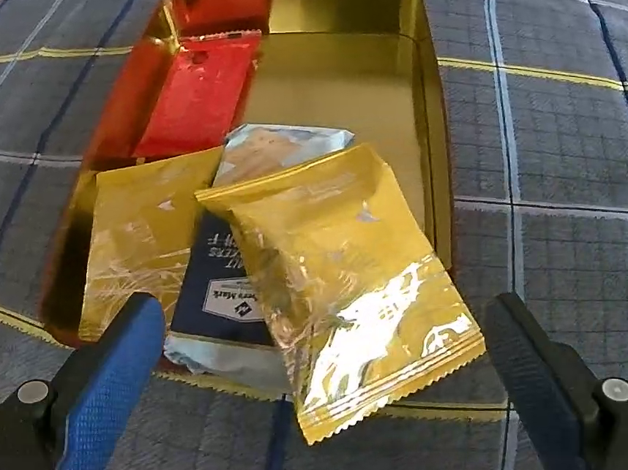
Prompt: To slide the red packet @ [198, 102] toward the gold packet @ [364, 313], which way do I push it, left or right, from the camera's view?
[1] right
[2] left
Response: 1

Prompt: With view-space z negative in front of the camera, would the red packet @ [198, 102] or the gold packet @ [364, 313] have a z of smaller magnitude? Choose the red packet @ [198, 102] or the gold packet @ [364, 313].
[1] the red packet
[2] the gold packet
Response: 2

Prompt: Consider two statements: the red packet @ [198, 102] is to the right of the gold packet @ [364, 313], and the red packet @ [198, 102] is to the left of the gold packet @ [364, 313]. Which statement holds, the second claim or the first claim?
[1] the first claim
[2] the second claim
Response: 2

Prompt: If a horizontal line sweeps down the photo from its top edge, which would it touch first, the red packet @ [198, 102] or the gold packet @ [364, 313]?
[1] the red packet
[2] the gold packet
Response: 1

